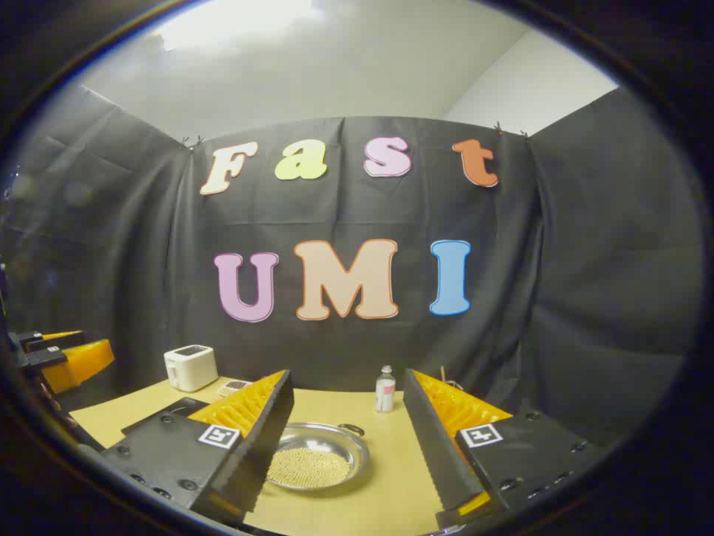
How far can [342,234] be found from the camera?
884 millimetres

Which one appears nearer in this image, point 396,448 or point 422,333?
point 396,448

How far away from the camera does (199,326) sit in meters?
0.859

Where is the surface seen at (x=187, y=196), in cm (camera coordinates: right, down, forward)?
(-84.3, -41.6, 91.8)

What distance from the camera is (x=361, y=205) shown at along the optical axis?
89.3 cm

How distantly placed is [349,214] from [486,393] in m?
1.038

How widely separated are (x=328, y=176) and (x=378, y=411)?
1.020m

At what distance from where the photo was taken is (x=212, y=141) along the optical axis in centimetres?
95.5

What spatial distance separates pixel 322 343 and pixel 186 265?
0.733 metres

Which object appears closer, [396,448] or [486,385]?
[396,448]

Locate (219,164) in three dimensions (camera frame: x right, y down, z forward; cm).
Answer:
(-67.0, -58.5, 92.4)

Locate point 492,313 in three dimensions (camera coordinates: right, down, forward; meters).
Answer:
(0.531, 0.198, 0.807)

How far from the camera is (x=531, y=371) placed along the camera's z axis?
704 mm

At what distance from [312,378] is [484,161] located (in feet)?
4.296

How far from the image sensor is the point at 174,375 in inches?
23.12

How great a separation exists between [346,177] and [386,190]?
0.173 meters

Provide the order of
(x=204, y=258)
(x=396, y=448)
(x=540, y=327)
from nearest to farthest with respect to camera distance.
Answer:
(x=396, y=448) → (x=540, y=327) → (x=204, y=258)

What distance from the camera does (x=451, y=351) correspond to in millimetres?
818

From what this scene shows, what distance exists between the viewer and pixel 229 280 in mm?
876

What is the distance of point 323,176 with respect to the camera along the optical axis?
914 mm

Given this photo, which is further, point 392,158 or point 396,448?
point 392,158

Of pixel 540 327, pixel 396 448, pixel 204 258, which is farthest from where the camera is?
pixel 204 258

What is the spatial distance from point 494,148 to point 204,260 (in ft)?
4.921
